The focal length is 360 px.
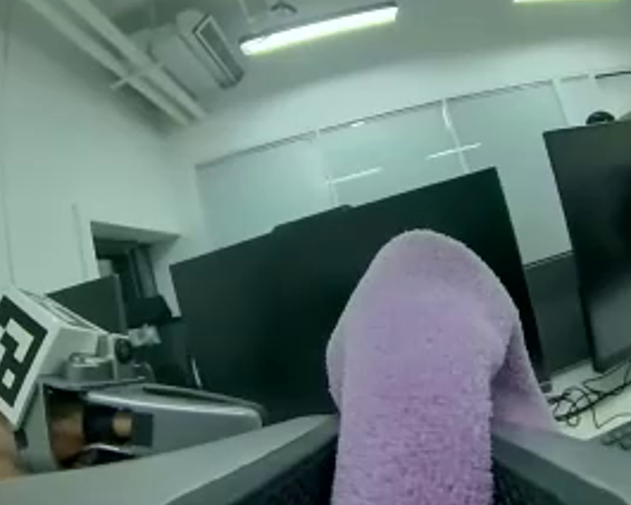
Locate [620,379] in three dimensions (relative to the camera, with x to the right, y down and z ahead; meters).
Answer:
(0.555, 0.251, 0.501)

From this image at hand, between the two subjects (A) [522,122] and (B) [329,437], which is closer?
(B) [329,437]

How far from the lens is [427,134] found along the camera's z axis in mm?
3035

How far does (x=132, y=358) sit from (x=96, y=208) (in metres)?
2.432

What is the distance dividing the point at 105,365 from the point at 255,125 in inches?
130.71

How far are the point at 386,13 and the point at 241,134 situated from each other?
5.488ft

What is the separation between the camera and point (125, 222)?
2.552 m

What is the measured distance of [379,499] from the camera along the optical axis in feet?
0.219

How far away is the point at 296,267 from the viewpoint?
0.533 meters

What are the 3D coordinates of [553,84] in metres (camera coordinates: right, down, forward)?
(2.293, -1.690, 2.830)

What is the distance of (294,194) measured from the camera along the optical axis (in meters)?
3.215

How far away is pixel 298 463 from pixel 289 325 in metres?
0.471

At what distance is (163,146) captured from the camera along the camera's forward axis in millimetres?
3317

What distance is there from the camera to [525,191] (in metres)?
2.859

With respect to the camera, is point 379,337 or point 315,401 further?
point 315,401

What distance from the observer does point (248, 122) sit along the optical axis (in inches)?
129.64

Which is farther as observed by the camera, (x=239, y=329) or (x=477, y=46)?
(x=477, y=46)

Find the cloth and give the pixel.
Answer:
(417,344)
